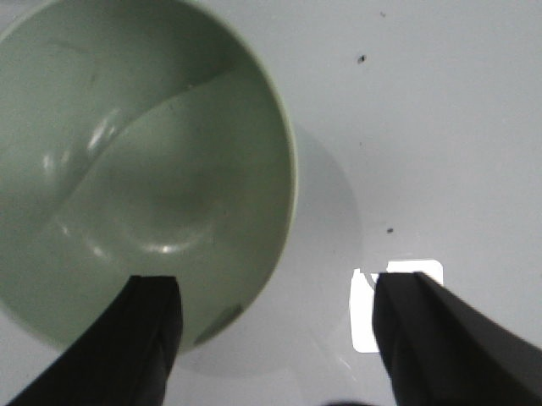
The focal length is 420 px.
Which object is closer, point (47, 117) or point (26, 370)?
point (47, 117)

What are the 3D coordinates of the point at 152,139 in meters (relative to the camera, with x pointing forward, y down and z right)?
(0.213, -0.027, -0.059)

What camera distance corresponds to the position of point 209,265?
199 millimetres

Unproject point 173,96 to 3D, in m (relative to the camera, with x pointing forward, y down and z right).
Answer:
(0.207, -0.048, -0.047)

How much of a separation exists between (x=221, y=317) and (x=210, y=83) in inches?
4.09

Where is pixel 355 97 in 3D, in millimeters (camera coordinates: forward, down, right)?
(206, -47, 43)

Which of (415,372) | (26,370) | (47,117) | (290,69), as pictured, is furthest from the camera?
(26,370)

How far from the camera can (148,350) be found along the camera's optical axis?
0.082 m

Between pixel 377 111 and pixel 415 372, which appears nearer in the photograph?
pixel 415 372

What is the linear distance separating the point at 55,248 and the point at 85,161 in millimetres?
45

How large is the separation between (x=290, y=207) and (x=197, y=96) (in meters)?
0.081

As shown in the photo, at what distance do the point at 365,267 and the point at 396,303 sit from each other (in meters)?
0.117

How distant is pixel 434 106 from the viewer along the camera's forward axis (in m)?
0.203

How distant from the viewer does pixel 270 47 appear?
0.208 metres

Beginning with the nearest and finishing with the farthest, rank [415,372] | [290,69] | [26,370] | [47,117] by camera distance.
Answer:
1. [415,372]
2. [47,117]
3. [290,69]
4. [26,370]

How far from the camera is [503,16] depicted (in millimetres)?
198

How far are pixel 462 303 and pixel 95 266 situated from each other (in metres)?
0.166

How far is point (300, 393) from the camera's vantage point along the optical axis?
0.711ft

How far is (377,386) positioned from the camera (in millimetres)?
212

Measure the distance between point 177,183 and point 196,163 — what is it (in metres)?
0.014

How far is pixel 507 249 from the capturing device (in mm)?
203

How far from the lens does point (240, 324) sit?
218 millimetres

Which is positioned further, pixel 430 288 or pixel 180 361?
pixel 180 361
